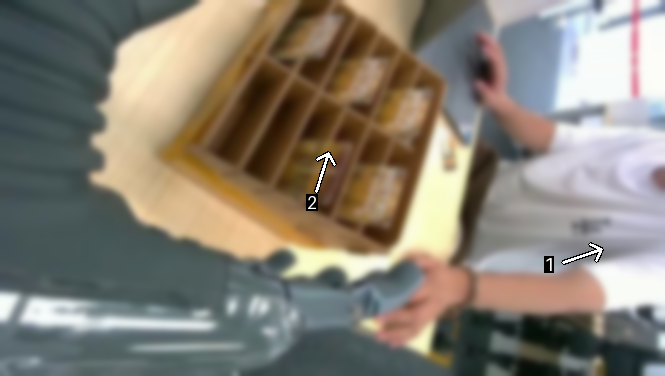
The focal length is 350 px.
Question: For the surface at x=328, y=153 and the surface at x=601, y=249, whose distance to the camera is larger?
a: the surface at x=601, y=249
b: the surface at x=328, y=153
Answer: a: the surface at x=601, y=249

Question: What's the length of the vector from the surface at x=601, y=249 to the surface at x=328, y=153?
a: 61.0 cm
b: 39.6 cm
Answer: a: 61.0 cm

